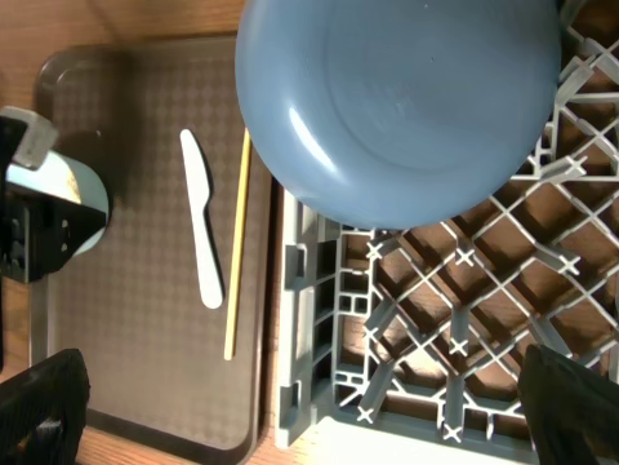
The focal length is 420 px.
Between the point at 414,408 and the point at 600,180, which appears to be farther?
the point at 414,408

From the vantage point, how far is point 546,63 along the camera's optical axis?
23.1 cm

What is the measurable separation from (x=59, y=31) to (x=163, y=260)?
0.936 ft

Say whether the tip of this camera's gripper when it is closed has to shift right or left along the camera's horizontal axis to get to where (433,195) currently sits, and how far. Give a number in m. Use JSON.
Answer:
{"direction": "right", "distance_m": 0.071}

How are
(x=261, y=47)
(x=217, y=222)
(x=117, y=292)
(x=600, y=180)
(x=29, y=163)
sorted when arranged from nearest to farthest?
1. (x=261, y=47)
2. (x=600, y=180)
3. (x=29, y=163)
4. (x=217, y=222)
5. (x=117, y=292)

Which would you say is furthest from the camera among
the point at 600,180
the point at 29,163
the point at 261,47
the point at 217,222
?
the point at 217,222

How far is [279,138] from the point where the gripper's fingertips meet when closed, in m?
0.16

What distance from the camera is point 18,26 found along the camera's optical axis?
0.48 metres

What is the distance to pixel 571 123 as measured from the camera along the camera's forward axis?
0.948ft

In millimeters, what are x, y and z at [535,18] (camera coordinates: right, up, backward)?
(122, 115, -223)

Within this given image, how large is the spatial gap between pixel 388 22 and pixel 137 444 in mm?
460

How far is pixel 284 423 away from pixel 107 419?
0.28m

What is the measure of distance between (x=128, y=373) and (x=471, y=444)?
341 mm

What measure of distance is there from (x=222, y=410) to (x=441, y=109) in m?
0.34

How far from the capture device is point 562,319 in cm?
30.3

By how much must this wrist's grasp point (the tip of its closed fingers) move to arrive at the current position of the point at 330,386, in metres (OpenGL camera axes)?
(0.019, -0.095, -0.257)

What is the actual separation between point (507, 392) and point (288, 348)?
195 mm

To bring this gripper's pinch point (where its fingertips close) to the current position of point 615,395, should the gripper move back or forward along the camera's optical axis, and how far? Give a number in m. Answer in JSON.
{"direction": "back", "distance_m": 0.026}

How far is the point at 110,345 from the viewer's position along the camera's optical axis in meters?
0.45

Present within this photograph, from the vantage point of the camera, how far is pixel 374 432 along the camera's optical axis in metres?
0.34

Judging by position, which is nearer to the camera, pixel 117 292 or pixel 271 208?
pixel 271 208

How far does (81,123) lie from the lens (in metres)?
0.45

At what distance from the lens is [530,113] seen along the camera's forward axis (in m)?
0.23

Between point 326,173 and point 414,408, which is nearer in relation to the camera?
point 326,173

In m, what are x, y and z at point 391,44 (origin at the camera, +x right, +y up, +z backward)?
(0.042, 0.096, -0.212)

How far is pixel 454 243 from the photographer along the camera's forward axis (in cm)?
32.6

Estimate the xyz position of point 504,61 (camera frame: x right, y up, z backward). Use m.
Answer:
(0.105, 0.092, -0.224)
